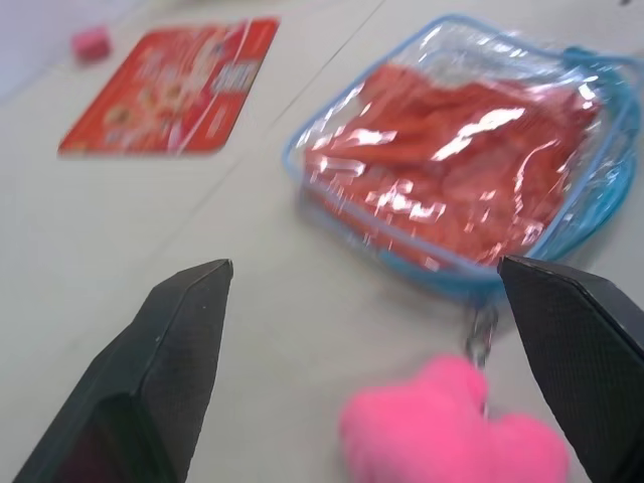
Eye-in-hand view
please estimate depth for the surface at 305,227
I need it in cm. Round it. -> 31 cm
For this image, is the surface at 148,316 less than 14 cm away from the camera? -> yes
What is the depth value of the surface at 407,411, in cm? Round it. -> 17 cm
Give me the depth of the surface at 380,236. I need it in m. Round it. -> 0.26 m
